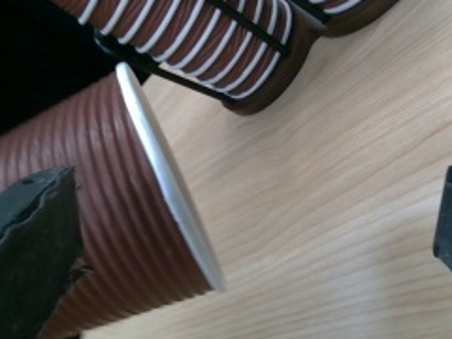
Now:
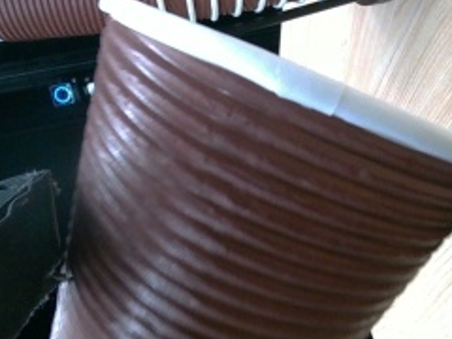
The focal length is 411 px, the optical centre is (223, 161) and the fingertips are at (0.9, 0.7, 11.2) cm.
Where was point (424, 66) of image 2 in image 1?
[234, 172]
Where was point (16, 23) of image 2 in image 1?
out of view
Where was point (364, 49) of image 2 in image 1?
[205, 133]
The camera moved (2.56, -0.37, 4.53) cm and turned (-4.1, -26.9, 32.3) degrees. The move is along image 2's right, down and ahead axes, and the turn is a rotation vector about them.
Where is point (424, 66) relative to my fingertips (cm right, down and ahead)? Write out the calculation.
In image 1: (234, 172)
Lens distortion: small
Without the rotation = (234, 172) rotated by (4.1, 26.9, -32.3) degrees = (430, 76)
Disparity in y = 76 - 66 = 10 px
Pixels from centre = 76 - 161 = -85 px
Depth = (focal length * move down - pixels from centre * move ahead) / disparity = (411 * (-0.37) - (-85) * 4.53) / 10 = (-152.07 - (-385.05)) / 10 = 232.98 / 10 = 23.3 cm
Right of the camera = (x - centre x) * depth / focal length = (424 - 223) * 23.3 / 411 = 11.4 cm
Down from the camera = (y - centre y) * depth / focal length = (66 - 161) * 23.3 / 411 = -5.4 cm
From the fingertips = (right, down, depth) - fingertips = (11.4, -5.4, 23.3) - (0.9, 0.7, 11.2) = (10.5, -6.1, 12.1) cm
Between the fingers? no
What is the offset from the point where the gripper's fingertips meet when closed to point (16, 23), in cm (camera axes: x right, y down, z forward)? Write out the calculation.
In image 1: out of view, so can't triangulate
Depth by eye: about 23.5 cm
Right of the camera = (x - centre x) * depth / focal length = (16 - 223) * 23.5 / 411 = -11.8 cm
Down from the camera = (y - centre y) * depth / focal length = (23 - 161) * 23.5 / 411 = -7.9 cm
From the fingertips = (right, down, depth) - fingertips = (-11.8, -7.9, 23.5) - (0.9, 0.7, 11.2) = (-12.7, -8.6, 12.3) cm
Between the fingers? no
